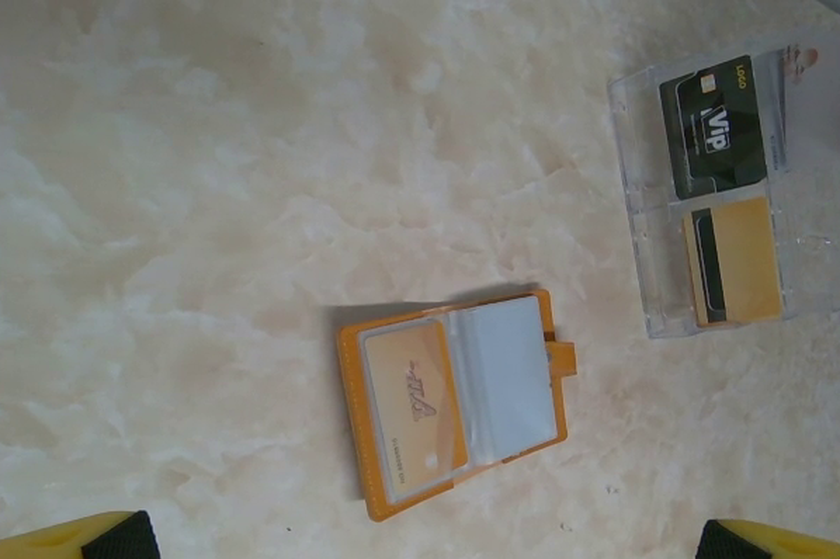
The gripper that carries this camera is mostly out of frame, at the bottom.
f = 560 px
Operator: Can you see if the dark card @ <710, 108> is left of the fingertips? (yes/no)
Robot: no
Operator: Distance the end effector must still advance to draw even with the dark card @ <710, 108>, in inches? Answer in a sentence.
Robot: For the fingertips to be even with the dark card @ <710, 108>, the arm must advance 14.0 inches.
